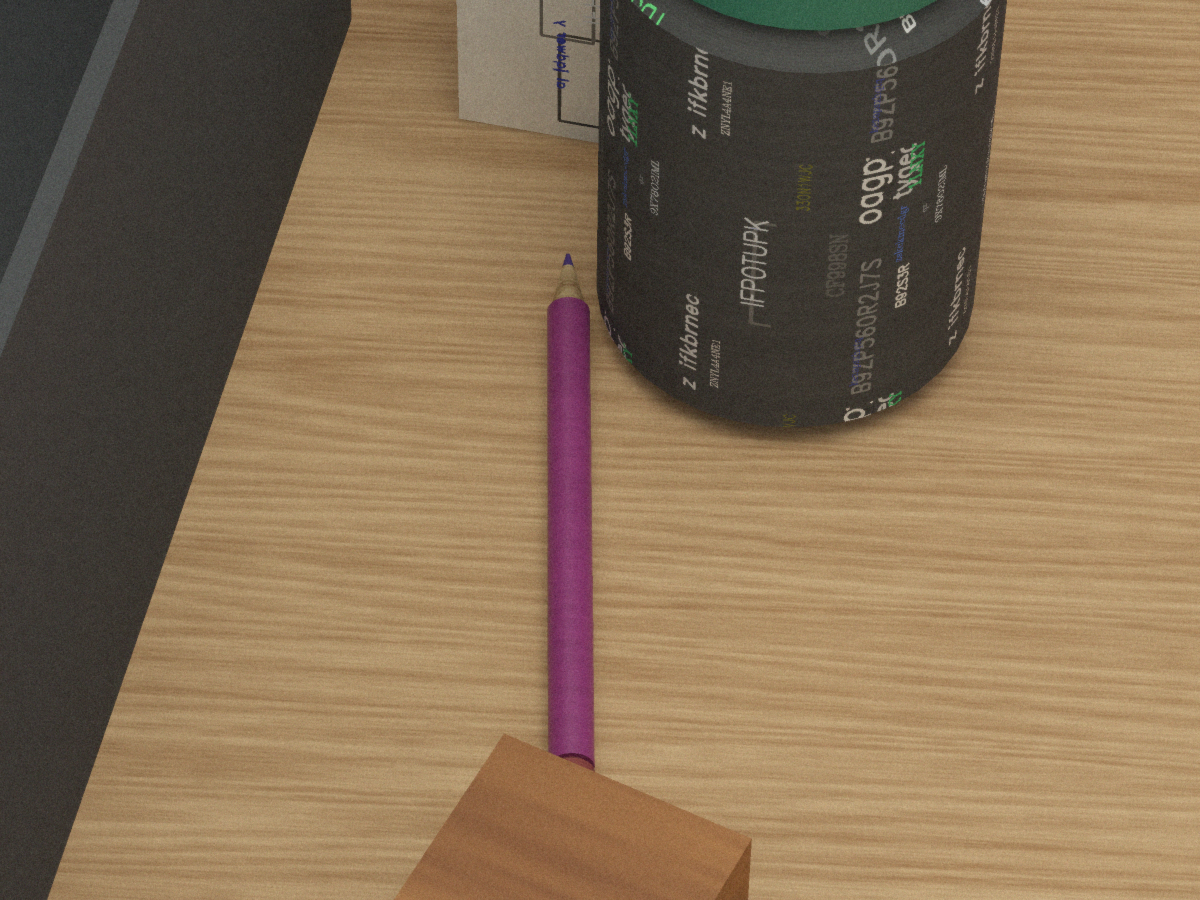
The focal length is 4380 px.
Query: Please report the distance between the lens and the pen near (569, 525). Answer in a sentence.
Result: That's 761mm.
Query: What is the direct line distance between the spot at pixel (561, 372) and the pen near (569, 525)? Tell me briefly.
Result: 36mm or so.
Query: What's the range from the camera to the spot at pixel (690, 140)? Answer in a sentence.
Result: I'd say 731mm.
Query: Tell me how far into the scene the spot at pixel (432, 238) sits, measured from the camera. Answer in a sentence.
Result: It's 815mm away.
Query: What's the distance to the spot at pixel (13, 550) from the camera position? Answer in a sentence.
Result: That's 660mm.
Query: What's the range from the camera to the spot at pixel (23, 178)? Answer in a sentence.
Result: The depth is 820mm.
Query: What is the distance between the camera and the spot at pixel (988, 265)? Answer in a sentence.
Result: That's 812mm.
